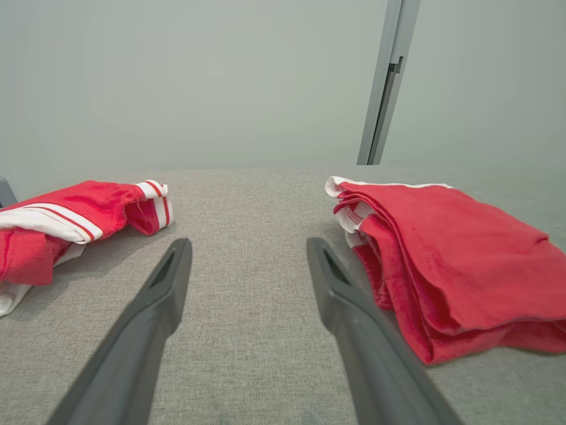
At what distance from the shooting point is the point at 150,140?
2.276 feet

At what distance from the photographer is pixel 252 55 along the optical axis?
2.069ft

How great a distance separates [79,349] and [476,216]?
1.022 ft

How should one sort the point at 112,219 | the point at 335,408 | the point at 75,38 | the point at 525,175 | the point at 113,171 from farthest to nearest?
1. the point at 113,171
2. the point at 75,38
3. the point at 525,175
4. the point at 112,219
5. the point at 335,408

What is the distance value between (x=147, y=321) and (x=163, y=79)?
2.262 ft

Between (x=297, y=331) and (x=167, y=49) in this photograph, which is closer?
(x=297, y=331)

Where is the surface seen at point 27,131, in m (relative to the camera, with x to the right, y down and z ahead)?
(-0.622, -0.199, 0.642)

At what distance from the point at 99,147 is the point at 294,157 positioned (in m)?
0.493

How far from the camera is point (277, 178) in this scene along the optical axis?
1.376ft

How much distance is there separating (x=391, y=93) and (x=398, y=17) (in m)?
0.154

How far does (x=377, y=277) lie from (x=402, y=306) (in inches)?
1.61

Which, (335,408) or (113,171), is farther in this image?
(113,171)

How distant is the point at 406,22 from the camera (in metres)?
0.643

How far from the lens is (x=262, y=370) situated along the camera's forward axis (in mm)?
174

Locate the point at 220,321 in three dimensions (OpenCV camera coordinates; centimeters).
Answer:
(-4.4, 7.8, 19.9)

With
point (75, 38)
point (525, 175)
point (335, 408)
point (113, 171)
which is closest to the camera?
point (335, 408)

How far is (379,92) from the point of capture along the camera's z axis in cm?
71.2

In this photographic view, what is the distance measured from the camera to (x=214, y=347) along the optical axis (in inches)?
7.23

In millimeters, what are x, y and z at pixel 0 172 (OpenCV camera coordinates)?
(-749, -109, 685)

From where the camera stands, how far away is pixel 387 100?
2.395ft

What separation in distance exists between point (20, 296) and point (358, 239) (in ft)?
0.934

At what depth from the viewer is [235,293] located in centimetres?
22.1

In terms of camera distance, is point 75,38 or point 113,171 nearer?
point 75,38
